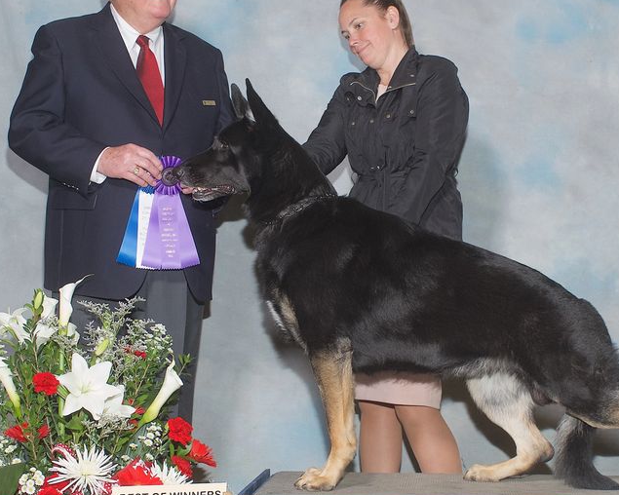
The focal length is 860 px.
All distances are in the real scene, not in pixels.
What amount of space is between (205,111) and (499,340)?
6.08 ft

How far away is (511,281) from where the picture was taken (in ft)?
11.0

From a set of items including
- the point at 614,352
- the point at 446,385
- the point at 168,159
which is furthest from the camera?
the point at 446,385

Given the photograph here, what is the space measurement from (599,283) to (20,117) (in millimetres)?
3181

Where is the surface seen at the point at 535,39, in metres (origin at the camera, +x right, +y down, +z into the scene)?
(1.28, -1.18, 4.90)

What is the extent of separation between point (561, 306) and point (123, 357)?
177cm

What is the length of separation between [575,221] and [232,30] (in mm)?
2244

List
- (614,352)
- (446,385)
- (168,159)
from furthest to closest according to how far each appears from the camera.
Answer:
1. (446,385)
2. (168,159)
3. (614,352)

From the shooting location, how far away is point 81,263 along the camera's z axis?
3.98m

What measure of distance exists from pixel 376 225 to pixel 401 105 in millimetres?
729

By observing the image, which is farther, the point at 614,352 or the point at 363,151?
the point at 363,151

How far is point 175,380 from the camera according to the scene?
3.44 metres

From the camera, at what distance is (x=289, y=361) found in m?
5.02

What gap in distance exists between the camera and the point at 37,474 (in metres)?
3.22

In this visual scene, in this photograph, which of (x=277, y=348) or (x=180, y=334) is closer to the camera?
(x=180, y=334)

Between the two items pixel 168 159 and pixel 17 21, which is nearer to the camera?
pixel 168 159

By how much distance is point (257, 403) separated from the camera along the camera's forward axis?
5020 millimetres

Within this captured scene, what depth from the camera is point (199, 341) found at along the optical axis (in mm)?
4350

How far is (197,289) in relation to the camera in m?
4.10

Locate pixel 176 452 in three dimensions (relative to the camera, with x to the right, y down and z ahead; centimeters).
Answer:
(-54, 84, 354)

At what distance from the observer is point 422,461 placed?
4.09 m

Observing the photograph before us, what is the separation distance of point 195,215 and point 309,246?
83 cm

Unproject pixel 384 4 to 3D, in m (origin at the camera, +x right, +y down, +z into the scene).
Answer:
(0.35, -1.13, 4.05)
